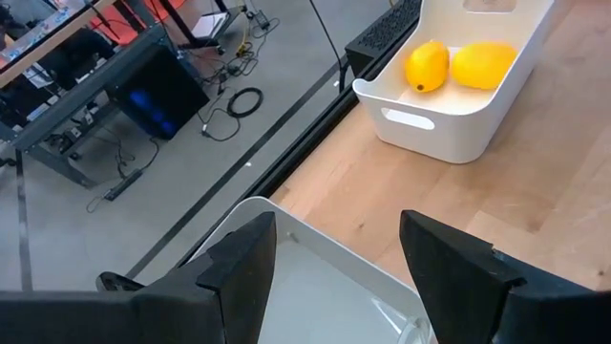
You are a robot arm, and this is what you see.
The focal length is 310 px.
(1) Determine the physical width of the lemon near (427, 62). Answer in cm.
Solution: 5.1
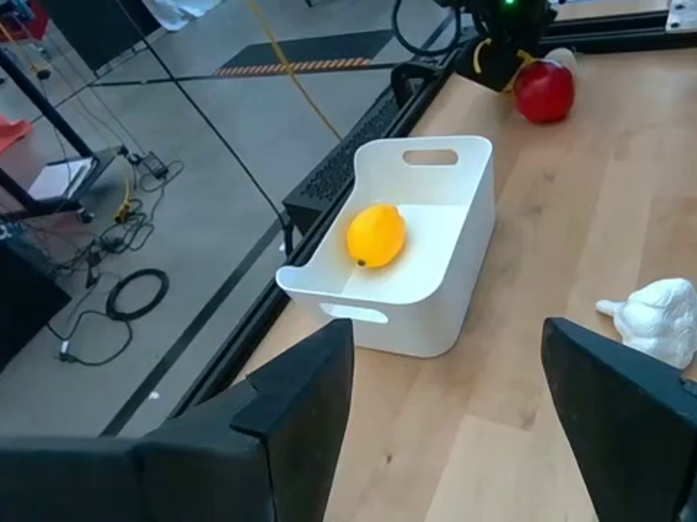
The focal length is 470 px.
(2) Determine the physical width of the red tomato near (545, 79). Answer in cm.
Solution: 6.6
